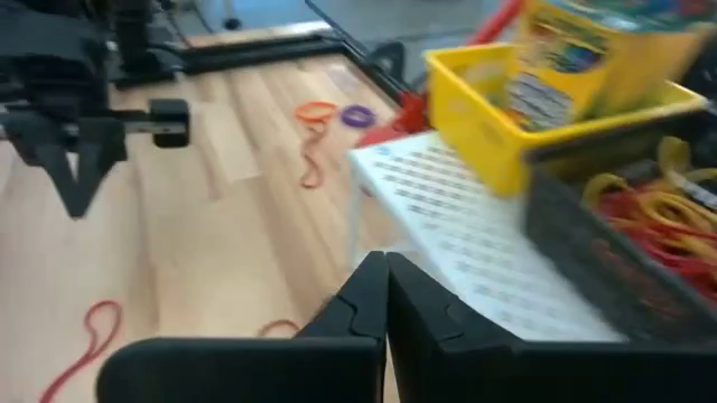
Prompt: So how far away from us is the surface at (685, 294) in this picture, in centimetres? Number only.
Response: 13.2

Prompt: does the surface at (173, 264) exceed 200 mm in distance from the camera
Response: Yes

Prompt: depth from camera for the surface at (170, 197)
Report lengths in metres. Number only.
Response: 0.414

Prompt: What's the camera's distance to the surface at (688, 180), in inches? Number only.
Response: 9.2

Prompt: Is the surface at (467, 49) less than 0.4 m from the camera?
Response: Yes

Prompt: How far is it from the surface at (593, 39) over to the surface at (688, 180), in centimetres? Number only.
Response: 12.0

